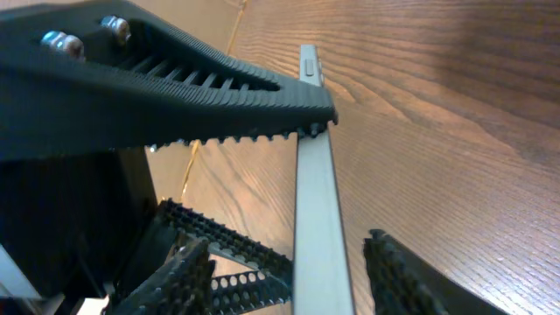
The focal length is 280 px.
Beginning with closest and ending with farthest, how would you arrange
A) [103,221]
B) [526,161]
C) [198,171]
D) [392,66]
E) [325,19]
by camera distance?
1. [103,221]
2. [526,161]
3. [392,66]
4. [325,19]
5. [198,171]

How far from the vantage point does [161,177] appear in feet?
2.53

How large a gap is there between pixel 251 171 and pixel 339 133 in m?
0.21

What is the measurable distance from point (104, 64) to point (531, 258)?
231 mm

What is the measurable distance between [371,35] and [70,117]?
1.056 feet

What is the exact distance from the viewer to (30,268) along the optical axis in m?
0.07

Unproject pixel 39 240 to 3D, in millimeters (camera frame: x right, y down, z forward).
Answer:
(-64, 23, 76)

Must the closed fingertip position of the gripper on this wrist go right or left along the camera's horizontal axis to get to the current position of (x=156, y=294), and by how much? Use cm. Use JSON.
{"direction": "left", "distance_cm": 2.7}

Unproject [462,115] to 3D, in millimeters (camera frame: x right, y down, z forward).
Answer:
(141, -31, 214)

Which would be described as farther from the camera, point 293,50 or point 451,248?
point 293,50

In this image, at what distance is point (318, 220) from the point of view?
51mm

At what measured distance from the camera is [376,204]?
0.26 m

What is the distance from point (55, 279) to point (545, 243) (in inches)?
9.18

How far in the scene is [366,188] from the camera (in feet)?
0.91

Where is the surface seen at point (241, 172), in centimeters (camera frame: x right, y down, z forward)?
(-6.4, 3.1, 51.7)

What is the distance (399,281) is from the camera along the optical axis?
0.222 ft

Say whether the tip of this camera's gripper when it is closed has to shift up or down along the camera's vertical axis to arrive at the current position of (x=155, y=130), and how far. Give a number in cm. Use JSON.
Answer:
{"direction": "up", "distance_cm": 4.0}

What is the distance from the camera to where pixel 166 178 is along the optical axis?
0.78 metres

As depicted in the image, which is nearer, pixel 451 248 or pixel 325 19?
pixel 451 248

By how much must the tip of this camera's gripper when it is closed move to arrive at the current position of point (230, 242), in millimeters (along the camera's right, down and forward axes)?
(-21, 5, 35)

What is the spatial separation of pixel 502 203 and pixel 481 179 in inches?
0.78

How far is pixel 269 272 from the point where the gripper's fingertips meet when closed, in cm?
2.9

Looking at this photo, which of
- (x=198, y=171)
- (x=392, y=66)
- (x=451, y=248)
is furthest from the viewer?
(x=198, y=171)

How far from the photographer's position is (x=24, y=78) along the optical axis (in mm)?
46

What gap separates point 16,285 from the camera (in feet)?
0.24

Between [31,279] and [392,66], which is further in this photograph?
[392,66]

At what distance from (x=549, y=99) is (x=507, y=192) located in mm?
62
